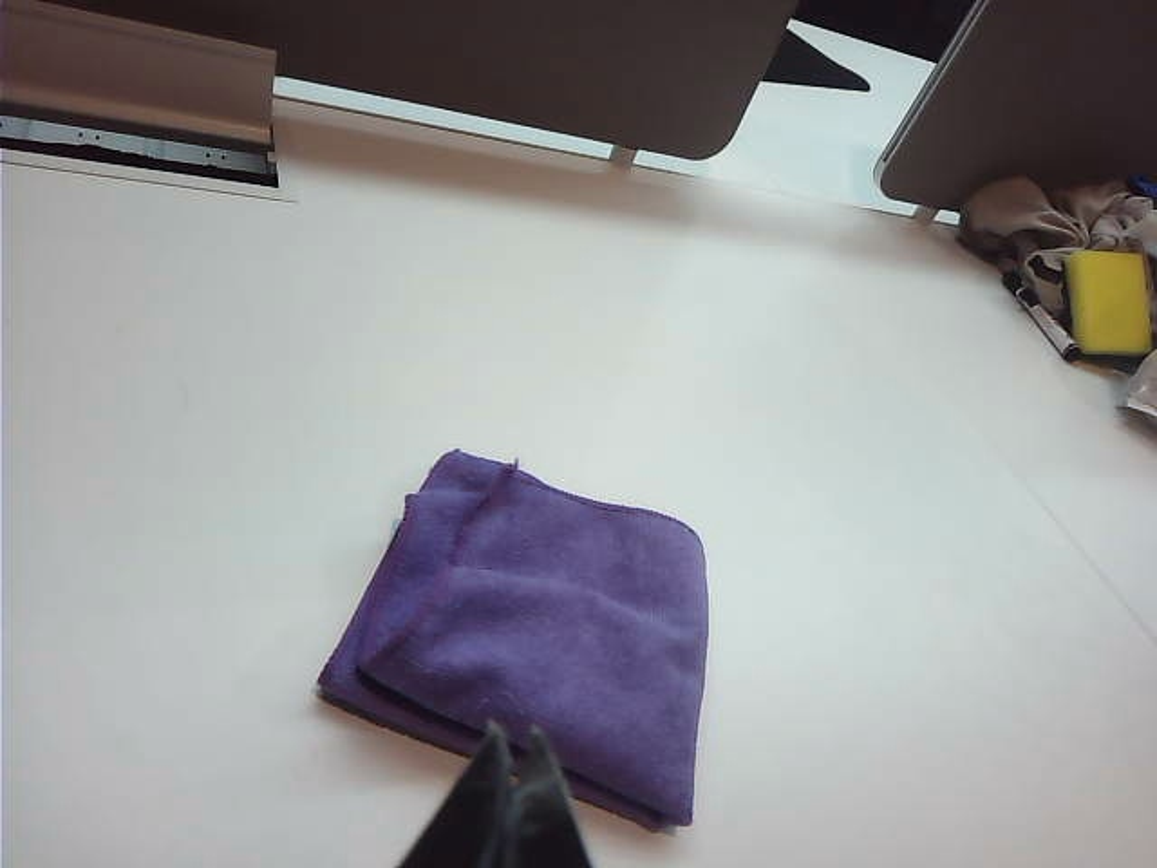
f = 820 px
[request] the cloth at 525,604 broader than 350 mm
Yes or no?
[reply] No
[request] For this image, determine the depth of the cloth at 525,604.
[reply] The cloth at 525,604 sits about 34.1 cm away.
